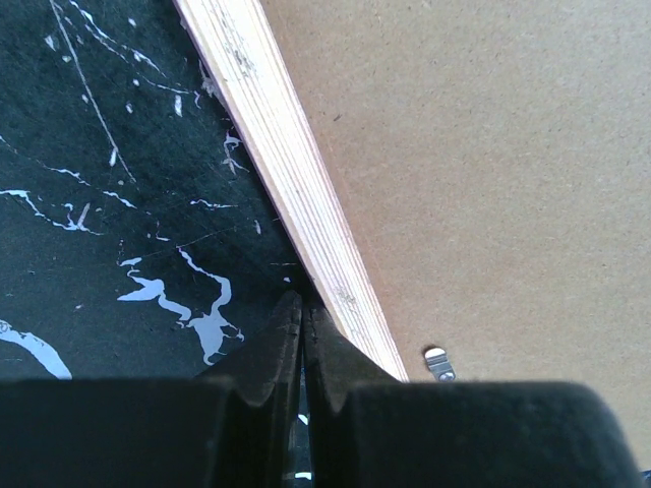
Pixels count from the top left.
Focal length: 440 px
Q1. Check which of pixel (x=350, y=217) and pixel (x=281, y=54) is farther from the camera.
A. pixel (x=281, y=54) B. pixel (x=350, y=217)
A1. B. pixel (x=350, y=217)

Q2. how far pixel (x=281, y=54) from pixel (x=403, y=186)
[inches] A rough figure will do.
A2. 2 inches.

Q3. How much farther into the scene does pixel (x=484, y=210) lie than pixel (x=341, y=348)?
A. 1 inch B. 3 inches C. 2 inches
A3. C. 2 inches

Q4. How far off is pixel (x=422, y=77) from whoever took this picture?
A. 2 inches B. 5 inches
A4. B. 5 inches

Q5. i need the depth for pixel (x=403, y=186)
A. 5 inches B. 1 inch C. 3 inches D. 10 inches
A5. A. 5 inches

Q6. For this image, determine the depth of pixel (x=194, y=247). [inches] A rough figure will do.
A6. 5 inches.

